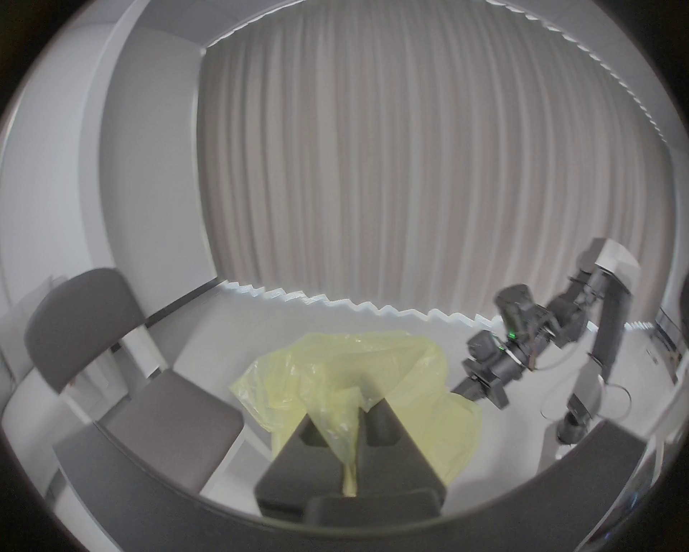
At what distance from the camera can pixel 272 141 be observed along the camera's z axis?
118.0cm

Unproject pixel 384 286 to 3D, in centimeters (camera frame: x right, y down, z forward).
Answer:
(30.9, 6.7, 142.2)

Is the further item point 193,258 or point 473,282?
point 193,258

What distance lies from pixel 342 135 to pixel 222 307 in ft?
5.72

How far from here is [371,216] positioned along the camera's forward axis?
1245 mm

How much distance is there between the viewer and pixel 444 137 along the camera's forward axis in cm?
88.9

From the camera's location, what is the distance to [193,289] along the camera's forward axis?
1.62m

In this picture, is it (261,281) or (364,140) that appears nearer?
(364,140)

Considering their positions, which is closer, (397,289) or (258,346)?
(258,346)

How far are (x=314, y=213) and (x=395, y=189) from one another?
0.62m

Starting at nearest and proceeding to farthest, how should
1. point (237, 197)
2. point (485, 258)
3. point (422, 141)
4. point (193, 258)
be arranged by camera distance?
point (422, 141), point (485, 258), point (237, 197), point (193, 258)

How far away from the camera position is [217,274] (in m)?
1.88

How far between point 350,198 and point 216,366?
1.39 m

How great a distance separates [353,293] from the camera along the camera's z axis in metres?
1.52

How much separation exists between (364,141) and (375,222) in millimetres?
554

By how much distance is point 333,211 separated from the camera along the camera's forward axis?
4.278ft

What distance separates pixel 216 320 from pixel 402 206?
1.69m

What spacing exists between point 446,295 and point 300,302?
1.22 metres

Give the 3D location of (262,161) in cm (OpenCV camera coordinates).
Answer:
(-67.0, -94.6, 128.9)

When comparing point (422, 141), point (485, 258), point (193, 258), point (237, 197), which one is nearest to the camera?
point (422, 141)

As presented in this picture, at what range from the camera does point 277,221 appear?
56.50 inches

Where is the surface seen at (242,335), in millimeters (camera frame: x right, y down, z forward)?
(-747, 415, 1213)

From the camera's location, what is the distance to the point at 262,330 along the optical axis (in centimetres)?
128.1
